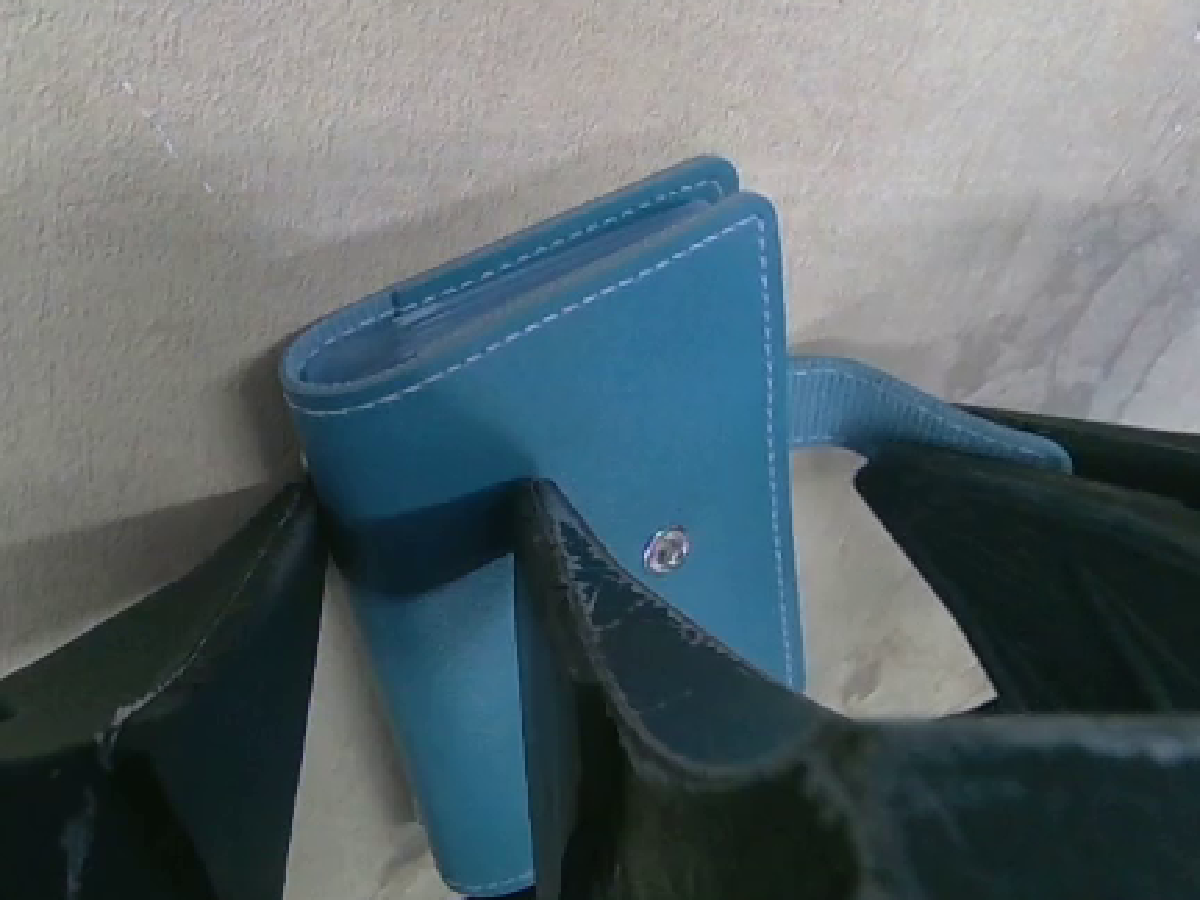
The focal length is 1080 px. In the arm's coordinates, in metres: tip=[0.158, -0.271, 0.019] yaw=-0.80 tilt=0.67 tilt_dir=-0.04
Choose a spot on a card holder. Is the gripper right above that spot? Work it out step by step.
Card holder: at (584, 376)
Spot straight below the gripper: (415, 505)
Offset right in the image ≈ 0.021 m
Offset up in the image ≈ 0.019 m
Image right, in the arm's axes = (cos(yaw), sin(yaw)) = (cos(-0.80), sin(-0.80)) = (0.697, -0.717)
Image up, in the arm's axes = (-sin(yaw), cos(yaw)) = (0.717, 0.697)
Move = offset right × image right + offset up × image up = 0.021 × (0.697, -0.717) + 0.019 × (0.717, 0.697) = (0.028, -0.002) m
Goal = tip + move = (0.158, -0.271) + (0.028, -0.002) = (0.186, -0.273) m
Distance to move = √(0.028² + (-0.002)²) = 0.028 m
Lined up (within 0.02 m)? 0.028 ≥ 0.02, so no
